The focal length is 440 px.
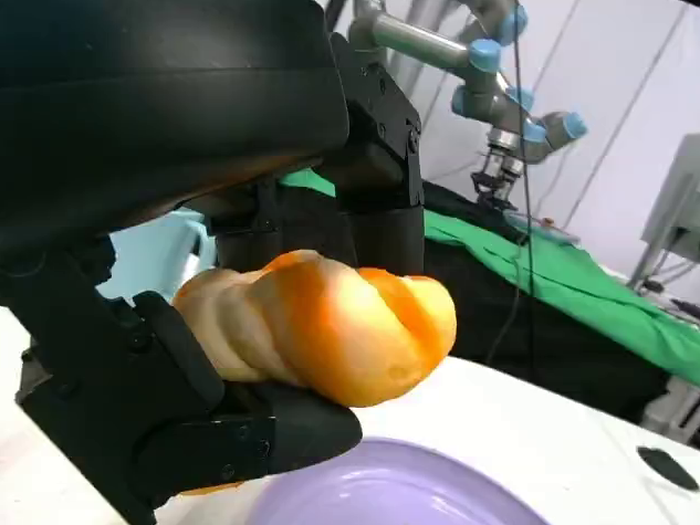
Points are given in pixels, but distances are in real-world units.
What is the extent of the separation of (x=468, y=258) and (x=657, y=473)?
37.5 cm

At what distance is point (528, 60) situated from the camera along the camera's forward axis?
1.768 meters

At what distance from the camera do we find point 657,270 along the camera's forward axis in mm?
1156

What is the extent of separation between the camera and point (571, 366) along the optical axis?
0.702m

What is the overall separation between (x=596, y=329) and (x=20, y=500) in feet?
2.391

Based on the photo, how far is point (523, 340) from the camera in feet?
2.318

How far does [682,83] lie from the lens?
1.659m

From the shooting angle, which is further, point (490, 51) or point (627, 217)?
point (627, 217)

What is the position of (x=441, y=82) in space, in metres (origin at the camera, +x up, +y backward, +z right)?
(0.802, -1.919, 0.406)

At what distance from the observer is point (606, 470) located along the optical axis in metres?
0.401

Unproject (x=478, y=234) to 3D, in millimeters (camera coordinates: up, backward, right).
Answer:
(52, -816, 241)

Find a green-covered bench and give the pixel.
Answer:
(573,284)

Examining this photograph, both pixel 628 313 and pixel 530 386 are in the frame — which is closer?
pixel 530 386

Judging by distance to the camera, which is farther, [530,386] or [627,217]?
[627,217]

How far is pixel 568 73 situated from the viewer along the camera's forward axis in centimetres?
174.5

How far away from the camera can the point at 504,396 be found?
472 mm

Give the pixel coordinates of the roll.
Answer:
(330, 326)

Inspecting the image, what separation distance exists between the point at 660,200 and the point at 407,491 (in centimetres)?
136.2

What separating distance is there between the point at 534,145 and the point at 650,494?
944 mm
